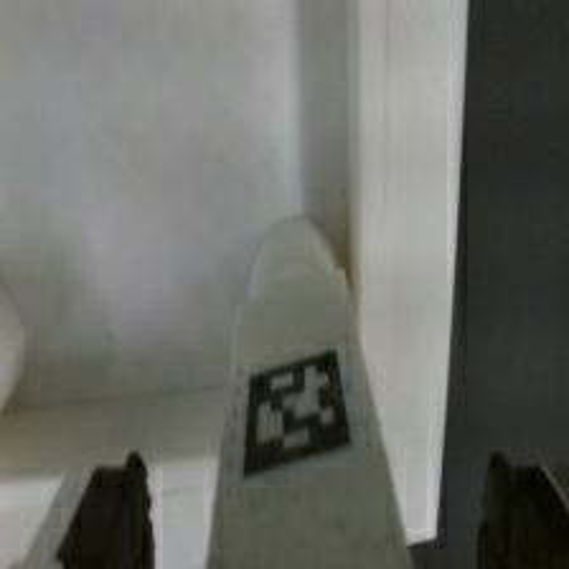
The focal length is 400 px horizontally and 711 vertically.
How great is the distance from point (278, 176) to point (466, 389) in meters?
0.090

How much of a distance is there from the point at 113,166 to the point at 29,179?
1.11 inches

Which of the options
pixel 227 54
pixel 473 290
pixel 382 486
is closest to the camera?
pixel 382 486

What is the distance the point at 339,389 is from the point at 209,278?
7.0 cm

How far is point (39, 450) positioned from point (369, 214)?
12.0cm

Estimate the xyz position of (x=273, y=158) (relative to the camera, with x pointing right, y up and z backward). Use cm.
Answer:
(-0.5, 2.3, -13.7)

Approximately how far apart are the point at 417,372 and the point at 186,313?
8.2cm

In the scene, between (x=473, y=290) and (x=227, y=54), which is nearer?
(x=227, y=54)

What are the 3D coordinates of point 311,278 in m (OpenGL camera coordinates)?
(0.006, 0.000, -0.115)

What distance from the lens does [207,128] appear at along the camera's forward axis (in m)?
0.134

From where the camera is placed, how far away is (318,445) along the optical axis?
82mm

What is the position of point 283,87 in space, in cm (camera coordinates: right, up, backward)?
(-0.2, 3.6, -13.2)

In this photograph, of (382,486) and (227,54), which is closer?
(382,486)

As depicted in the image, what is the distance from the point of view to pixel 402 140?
0.111 metres

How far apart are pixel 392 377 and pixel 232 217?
0.062m

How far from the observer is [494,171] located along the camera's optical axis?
14.2cm

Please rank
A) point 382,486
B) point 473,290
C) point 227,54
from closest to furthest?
point 382,486, point 227,54, point 473,290

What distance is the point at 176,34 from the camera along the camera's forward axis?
0.127m

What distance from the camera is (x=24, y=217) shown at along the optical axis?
13.8cm

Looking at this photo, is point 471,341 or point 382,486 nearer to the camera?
point 382,486

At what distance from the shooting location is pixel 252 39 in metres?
0.129

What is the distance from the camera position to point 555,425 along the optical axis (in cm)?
16.7

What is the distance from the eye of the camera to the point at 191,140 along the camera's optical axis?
135 mm
